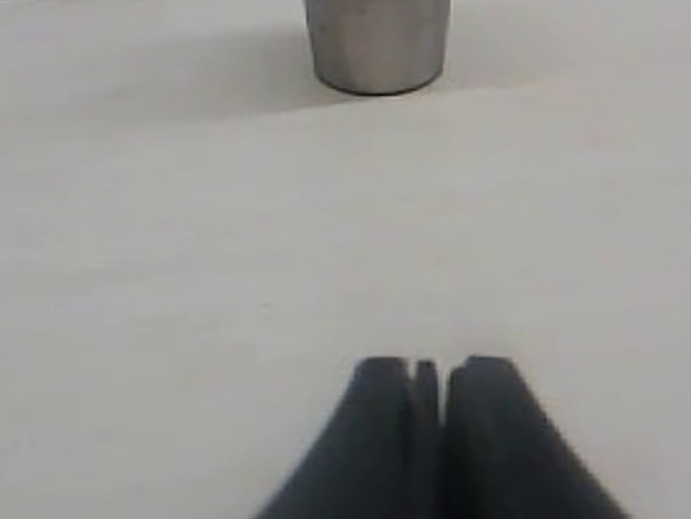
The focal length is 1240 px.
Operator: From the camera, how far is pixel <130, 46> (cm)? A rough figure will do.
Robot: 60 centimeters.
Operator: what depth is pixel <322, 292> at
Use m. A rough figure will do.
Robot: 0.43 meters.
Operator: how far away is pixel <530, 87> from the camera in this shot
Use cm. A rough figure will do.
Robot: 55 centimeters.
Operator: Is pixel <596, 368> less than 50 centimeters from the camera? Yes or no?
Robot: Yes.
